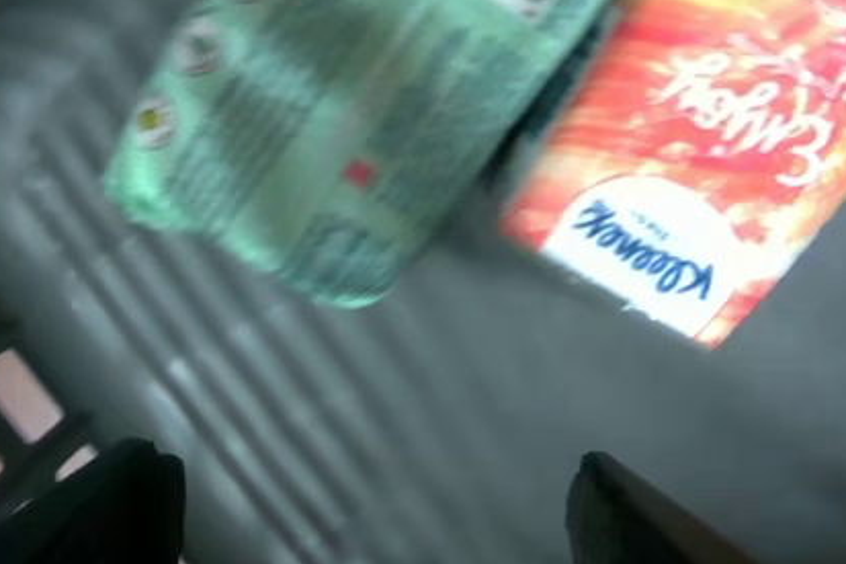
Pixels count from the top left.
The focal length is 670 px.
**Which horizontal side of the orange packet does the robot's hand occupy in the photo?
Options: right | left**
left

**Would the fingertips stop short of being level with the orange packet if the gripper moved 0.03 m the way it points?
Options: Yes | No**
Yes

